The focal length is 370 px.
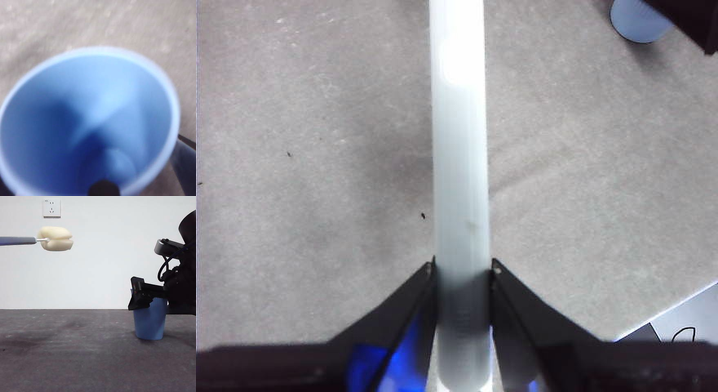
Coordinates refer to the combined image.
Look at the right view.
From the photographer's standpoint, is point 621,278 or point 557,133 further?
point 557,133

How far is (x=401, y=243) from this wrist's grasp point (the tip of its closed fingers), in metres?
0.177

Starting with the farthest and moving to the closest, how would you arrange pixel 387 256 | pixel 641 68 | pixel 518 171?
pixel 641 68, pixel 518 171, pixel 387 256

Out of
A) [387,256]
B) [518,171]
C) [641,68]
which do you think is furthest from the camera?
[641,68]

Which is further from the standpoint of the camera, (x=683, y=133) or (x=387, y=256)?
(x=683, y=133)

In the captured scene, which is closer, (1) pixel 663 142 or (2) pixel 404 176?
(2) pixel 404 176

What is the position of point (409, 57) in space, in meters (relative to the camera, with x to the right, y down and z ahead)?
(-0.050, -0.131, 0.351)

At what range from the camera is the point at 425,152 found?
1.065ft

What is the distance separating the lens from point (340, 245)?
0.299 m

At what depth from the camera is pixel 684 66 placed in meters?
0.363

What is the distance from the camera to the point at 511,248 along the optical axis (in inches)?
12.03

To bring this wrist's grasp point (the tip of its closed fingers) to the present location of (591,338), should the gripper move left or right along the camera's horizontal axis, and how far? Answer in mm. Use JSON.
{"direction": "right", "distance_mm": 28}

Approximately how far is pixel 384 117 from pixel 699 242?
0.293m

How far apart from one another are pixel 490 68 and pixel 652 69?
15.8 cm

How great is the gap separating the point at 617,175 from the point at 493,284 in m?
0.255

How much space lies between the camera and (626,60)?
0.362m

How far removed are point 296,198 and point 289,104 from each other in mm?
89

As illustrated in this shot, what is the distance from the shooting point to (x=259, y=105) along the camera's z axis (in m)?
0.329

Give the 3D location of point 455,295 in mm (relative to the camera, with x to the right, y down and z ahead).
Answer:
(-2, 31, 114)

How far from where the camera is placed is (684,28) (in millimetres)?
277

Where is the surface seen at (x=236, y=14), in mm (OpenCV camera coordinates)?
(-217, -175, 355)

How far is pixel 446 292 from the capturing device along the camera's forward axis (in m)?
0.115

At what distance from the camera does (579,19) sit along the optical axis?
372 mm

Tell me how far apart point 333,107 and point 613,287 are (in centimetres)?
28.5

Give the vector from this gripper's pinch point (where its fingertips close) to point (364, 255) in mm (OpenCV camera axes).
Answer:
(-79, 20, 165)

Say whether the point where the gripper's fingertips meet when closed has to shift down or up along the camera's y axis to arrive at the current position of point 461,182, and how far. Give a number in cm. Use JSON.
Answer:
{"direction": "up", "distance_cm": 3.1}

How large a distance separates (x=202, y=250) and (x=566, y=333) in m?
0.310
